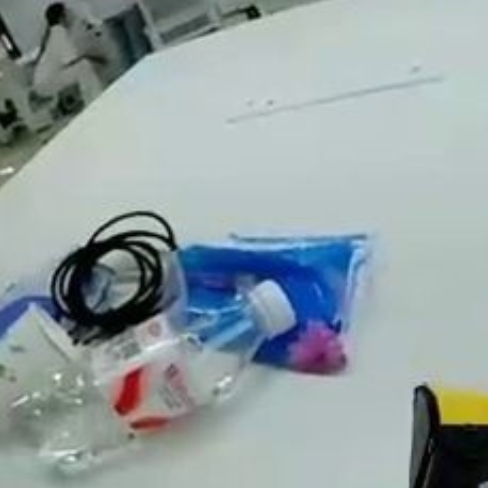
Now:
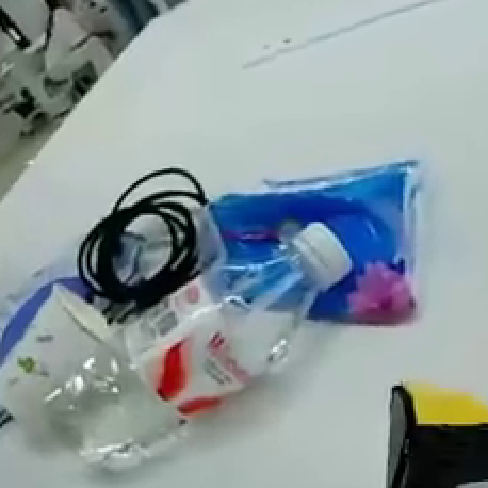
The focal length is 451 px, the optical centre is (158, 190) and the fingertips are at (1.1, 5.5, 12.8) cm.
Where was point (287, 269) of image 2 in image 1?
[239, 317]
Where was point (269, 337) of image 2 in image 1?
[217, 373]
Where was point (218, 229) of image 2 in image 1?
[183, 272]
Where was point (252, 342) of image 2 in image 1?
[202, 375]
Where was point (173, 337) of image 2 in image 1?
[134, 363]
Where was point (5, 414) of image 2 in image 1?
out of view
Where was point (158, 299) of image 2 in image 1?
[124, 328]
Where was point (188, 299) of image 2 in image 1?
[151, 332]
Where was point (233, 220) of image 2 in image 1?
[197, 267]
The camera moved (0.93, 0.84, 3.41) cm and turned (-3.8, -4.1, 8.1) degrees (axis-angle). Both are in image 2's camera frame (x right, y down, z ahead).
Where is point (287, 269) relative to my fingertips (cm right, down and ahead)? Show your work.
Same point in image 1: (239, 317)
Lens distortion: small
Without the rotation = (239, 317) rotated by (3.8, 4.1, -8.1) degrees = (286, 272)
Shift in y = 272 - 269 = 3 px, too small to triangulate
Depth by eye: about 21.5 cm
Right of the camera: about 6.4 cm
Down from the camera: about 3.9 cm
Offset = (right, down, depth) - fingertips = (6.4, 3.9, 21.5) - (1.1, 5.5, 12.8) = (5.3, -1.6, 8.7) cm
Between the fingers? no
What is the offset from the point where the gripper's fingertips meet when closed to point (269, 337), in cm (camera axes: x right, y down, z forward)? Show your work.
Same point in image 1: (217, 373)
Lens distortion: too large to triangulate
Depth by eye: about 20.6 cm
Right of the camera: about 5.4 cm
Down from the camera: about 7.1 cm
Offset = (right, down, depth) - fingertips = (5.4, 7.1, 20.6) - (1.1, 5.5, 12.8) = (4.3, 1.6, 7.8) cm
Between the fingers? no
